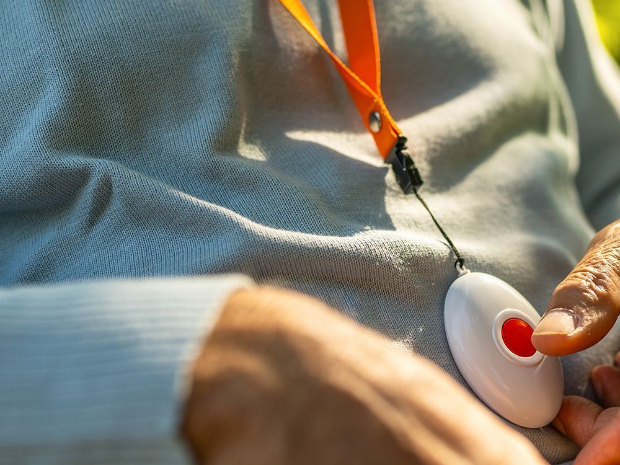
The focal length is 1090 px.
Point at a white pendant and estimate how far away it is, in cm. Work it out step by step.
Position in the image: (501, 349)
Opposite edges: (459, 276), (544, 426)
Size in the image = sqrt((544 - 459)**2 + (426 - 276)**2) = 172 px
Actual size ~ 5.6 cm
Depth = focal length * actual size / size in the image = 1090 * 5.6 / 172 = 35.5 cm
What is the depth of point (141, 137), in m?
0.355
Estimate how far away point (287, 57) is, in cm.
38.6
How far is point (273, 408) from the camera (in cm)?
24.5
